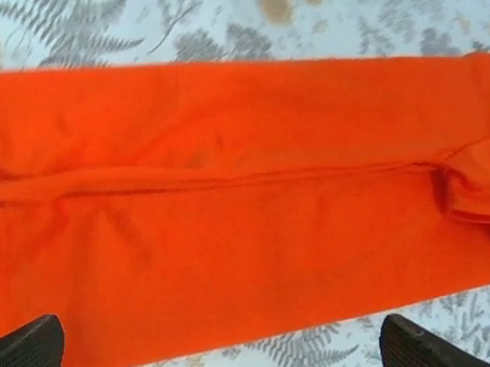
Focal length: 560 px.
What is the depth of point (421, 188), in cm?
47.5
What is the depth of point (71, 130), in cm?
37.6
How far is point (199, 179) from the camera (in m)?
0.402
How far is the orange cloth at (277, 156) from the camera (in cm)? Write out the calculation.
Physical size: about 20.4 cm
Edges: (260, 63), (310, 324)
Size in the image = sqrt((310 - 260)^2 + (324 - 63)^2) = 266 px
Distance = focal length * physical size / size in the image = 560 * 20.4 / 266 = 42.9 cm
